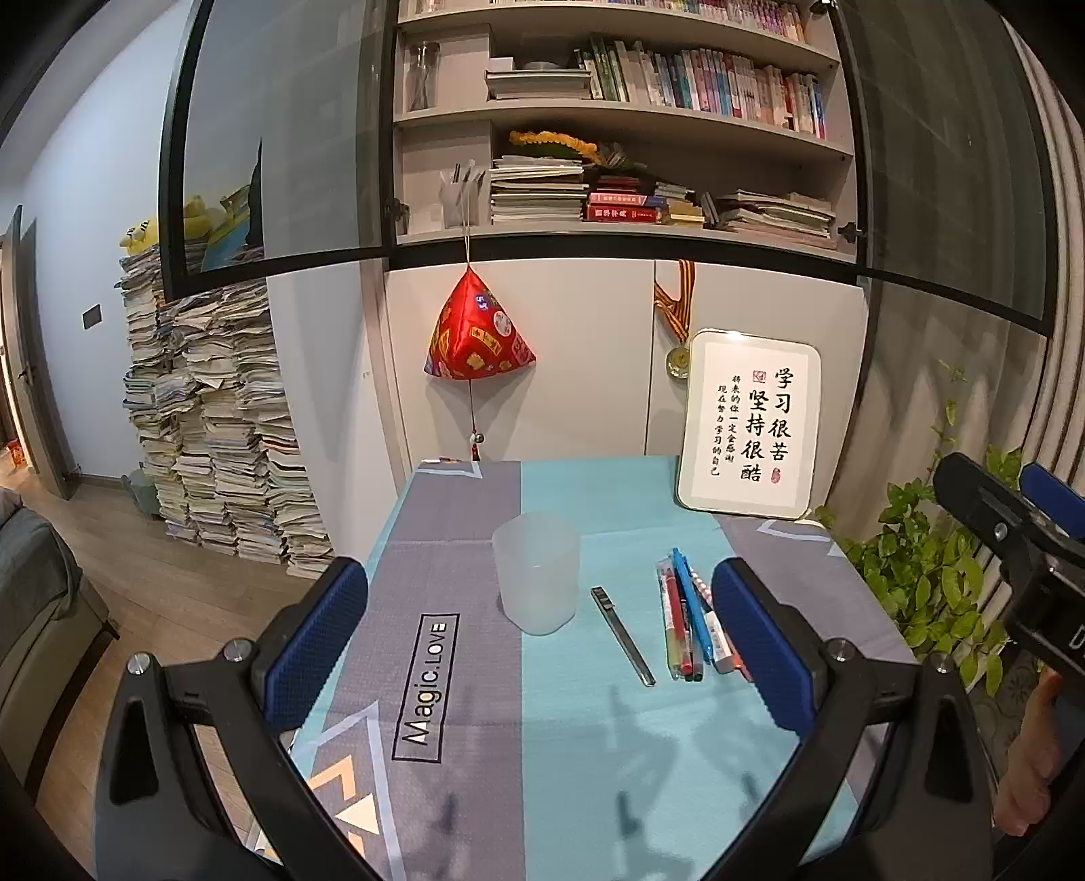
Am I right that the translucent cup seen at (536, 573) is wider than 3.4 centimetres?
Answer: yes
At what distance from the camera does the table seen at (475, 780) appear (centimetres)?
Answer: roughly 22.4 centimetres
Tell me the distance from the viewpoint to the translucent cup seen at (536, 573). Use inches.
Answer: roughly 12.7 inches
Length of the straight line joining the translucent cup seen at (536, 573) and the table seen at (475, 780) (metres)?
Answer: roughly 0.176 metres
